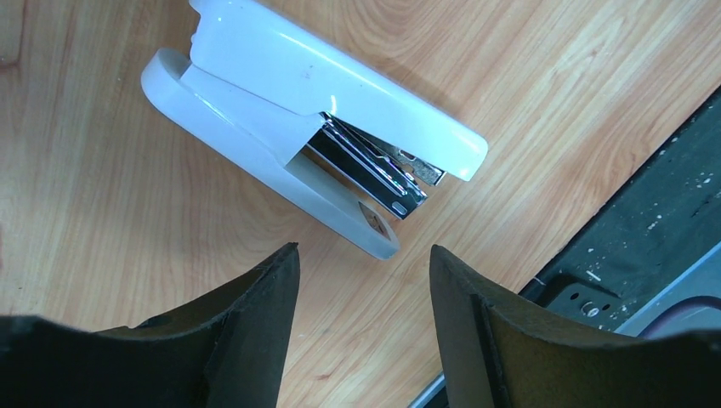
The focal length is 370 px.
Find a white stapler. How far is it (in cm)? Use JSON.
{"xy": [269, 93], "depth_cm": 9.8}
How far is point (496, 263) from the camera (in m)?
0.211
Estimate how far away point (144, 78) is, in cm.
9.3
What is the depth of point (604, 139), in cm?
17.9
